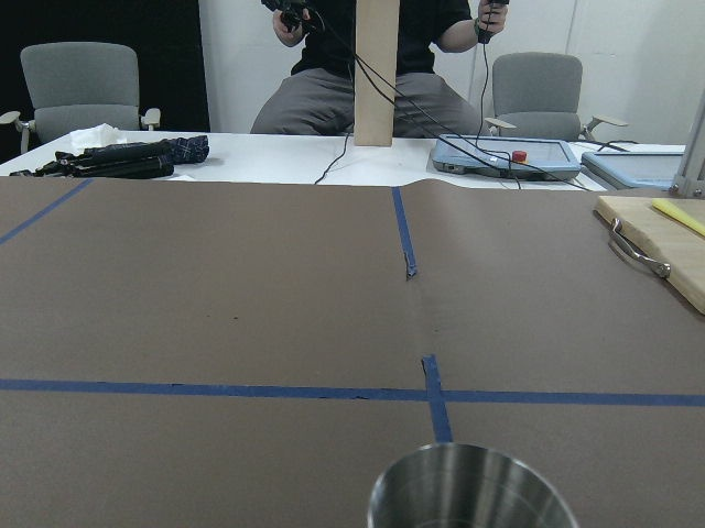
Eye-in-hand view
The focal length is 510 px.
- the point at (475, 72) vs the point at (303, 484) farther: The point at (475, 72).
- depth of the point at (154, 268): 47 centimeters.
- the point at (53, 383) observed depth: 33 centimeters.
- depth at the point at (403, 449): 29 centimeters.
- lens-to-point at (68, 79) distance: 213 centimeters.
- sensor-to-point at (104, 140) distance: 116 centimeters.
